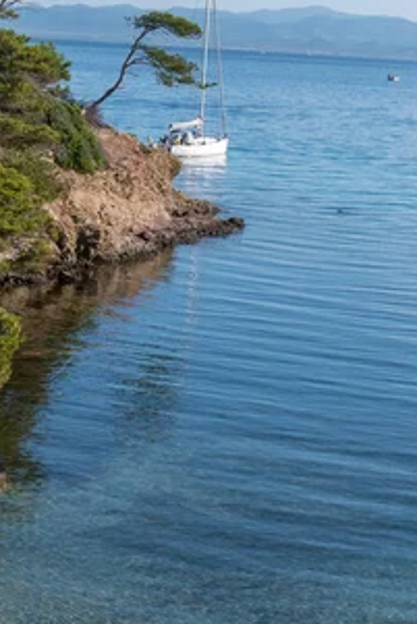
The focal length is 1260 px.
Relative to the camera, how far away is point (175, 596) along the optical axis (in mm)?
19588

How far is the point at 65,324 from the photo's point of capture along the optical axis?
126 ft

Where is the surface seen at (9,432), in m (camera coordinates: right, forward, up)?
(-4.27, 26.91, -2.57)

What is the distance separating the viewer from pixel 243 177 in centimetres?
7847

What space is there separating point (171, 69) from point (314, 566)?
127ft

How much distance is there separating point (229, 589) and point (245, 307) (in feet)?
75.3

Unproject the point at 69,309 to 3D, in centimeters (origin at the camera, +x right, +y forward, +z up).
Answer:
(-443, 4036, 6)

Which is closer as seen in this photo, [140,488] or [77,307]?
[140,488]

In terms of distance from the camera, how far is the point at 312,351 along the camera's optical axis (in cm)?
3689

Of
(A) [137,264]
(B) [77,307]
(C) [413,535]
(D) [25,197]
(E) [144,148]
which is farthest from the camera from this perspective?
(E) [144,148]

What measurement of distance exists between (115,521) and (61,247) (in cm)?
2464

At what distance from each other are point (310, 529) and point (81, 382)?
35.4 ft

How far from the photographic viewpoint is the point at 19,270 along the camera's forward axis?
136 ft

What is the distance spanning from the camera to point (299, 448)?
90.1 ft

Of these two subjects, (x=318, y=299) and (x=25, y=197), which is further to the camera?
(x=318, y=299)

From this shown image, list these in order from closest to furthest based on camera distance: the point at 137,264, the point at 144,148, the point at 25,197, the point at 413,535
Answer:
1. the point at 413,535
2. the point at 25,197
3. the point at 137,264
4. the point at 144,148

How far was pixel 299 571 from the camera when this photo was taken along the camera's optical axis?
2084 cm

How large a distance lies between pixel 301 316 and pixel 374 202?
31185 mm

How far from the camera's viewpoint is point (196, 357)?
35.7m

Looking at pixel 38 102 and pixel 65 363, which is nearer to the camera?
pixel 65 363

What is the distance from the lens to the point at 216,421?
2938 cm

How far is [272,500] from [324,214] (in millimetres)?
42203

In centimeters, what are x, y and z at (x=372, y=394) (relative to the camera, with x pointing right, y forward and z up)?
(420, 3241, -213)
